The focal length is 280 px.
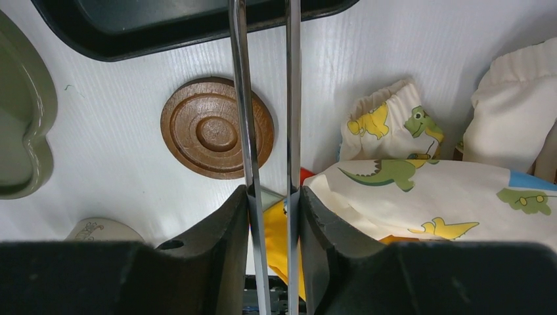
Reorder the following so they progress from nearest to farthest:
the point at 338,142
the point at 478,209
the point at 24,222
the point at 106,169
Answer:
the point at 478,209 → the point at 338,142 → the point at 106,169 → the point at 24,222

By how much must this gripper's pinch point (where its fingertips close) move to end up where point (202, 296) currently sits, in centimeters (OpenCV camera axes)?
(-1.4, 1.1, -9.2)

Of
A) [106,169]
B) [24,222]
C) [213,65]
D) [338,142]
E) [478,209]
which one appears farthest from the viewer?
[24,222]

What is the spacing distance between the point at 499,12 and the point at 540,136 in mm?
95

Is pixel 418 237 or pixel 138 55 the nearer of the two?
pixel 138 55

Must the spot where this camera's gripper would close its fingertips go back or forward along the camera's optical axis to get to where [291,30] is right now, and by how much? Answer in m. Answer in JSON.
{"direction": "back", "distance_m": 0.028}

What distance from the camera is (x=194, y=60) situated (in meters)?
0.241

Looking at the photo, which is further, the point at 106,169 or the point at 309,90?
the point at 106,169

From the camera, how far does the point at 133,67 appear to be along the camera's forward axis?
24.7 cm

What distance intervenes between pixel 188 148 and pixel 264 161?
77mm

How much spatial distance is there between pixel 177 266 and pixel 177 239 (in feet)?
0.115

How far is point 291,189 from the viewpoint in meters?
0.123

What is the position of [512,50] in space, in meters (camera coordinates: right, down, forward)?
(0.183, -0.084, 0.219)

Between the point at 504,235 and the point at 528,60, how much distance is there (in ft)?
0.410

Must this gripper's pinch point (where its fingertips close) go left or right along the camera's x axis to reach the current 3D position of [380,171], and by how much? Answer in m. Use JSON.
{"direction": "right", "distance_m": 0.081}

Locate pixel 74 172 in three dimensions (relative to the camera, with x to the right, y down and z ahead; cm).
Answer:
(-23.7, 1.7, 32.9)

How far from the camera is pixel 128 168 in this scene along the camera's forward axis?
0.320 m

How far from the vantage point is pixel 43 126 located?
0.277 meters

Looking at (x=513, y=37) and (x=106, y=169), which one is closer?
(x=513, y=37)

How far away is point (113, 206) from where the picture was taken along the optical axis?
1.180 feet

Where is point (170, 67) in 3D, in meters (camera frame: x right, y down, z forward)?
(-0.092, -0.079, 0.245)

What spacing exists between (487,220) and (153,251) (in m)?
0.241

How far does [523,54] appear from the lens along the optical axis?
0.198m

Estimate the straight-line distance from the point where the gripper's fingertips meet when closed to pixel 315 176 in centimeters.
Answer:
8.7

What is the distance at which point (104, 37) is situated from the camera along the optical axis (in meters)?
0.226

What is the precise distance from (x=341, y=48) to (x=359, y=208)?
0.416 feet

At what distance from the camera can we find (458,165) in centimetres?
21.9
